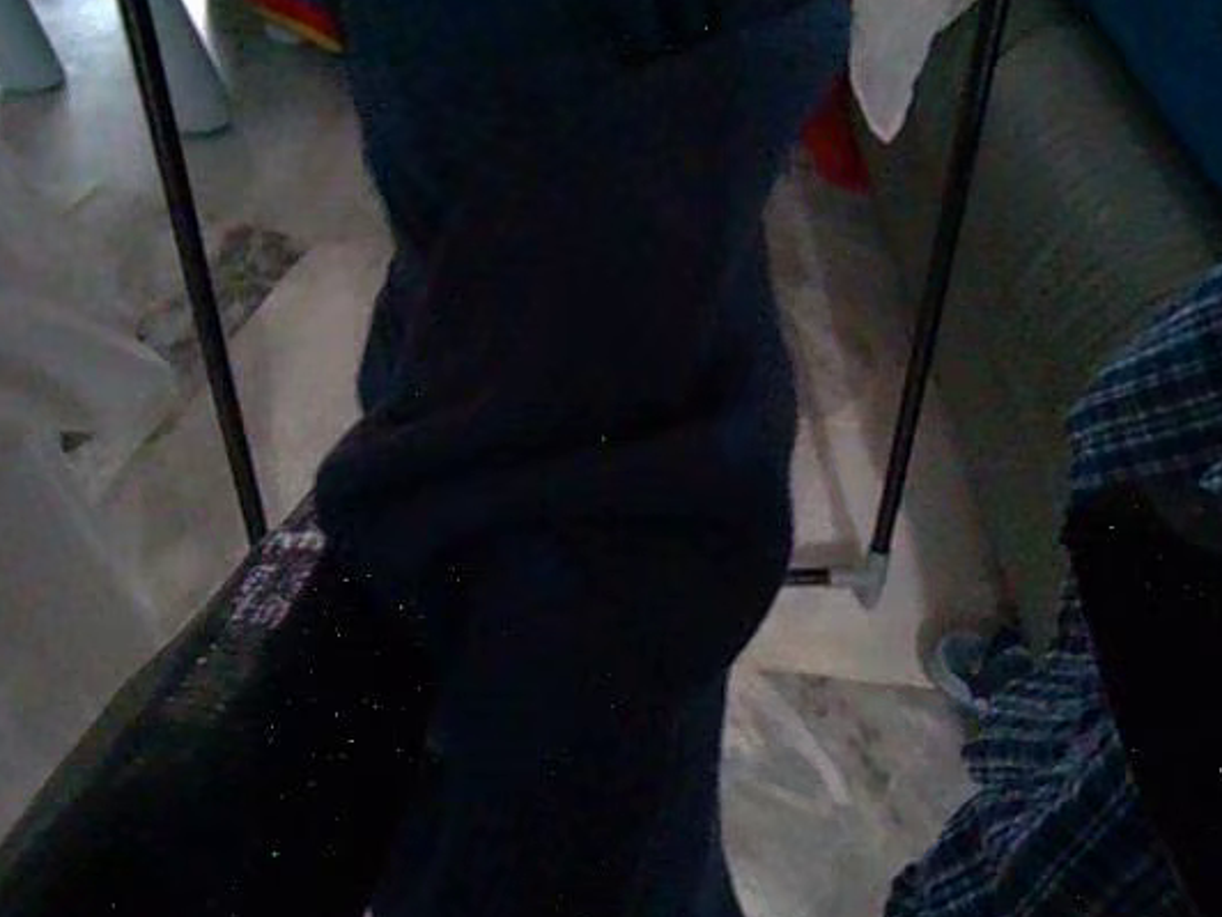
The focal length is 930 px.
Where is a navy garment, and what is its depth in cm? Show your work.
Position in the image: (554, 488)
Endpoints: (328, 462), (787, 477)
Size in pixels = sqrt((787 - 328)^2 + (477 - 462)^2) = 459 px
Real size: about 3.4 cm
Distance from the camera = focal length * real size / size in pixels = 930 * 3.4 / 459 = 6.9 cm
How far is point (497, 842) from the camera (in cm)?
7.2
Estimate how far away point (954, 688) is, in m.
0.838
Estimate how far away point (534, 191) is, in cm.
6.3
